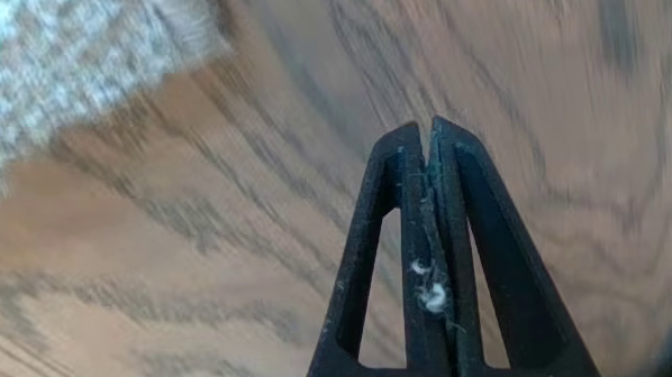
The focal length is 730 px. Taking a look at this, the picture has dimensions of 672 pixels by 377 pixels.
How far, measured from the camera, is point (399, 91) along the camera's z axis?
0.19 meters

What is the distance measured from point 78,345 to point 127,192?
0.254 feet

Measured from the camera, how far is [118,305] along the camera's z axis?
234mm

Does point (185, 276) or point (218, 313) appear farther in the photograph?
point (218, 313)

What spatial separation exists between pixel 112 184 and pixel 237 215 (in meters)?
0.04

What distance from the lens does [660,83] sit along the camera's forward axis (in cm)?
22.2

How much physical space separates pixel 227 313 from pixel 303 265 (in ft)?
0.11

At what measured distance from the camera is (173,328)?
0.25 meters

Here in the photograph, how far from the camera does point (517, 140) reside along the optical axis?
0.740ft

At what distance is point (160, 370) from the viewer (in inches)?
10.78

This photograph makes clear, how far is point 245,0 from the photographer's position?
0.515 feet

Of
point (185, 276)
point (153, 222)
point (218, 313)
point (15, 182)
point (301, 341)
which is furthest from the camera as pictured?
point (301, 341)

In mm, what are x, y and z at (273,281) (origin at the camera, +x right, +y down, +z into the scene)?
(-21, 32, 249)

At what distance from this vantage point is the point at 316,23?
0.17 metres

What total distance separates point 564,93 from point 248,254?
0.357 ft

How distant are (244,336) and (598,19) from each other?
0.540 feet

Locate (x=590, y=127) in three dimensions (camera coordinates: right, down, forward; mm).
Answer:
(81, -19, 230)

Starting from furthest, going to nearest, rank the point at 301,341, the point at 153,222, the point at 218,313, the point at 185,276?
the point at 301,341 → the point at 218,313 → the point at 185,276 → the point at 153,222

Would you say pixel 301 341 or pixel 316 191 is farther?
pixel 301 341

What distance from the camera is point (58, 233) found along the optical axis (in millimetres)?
199

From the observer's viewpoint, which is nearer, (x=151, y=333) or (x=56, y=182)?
(x=56, y=182)

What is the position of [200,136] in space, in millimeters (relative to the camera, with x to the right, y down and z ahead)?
(-34, -13, 185)

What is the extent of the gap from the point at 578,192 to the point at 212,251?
13.1 centimetres
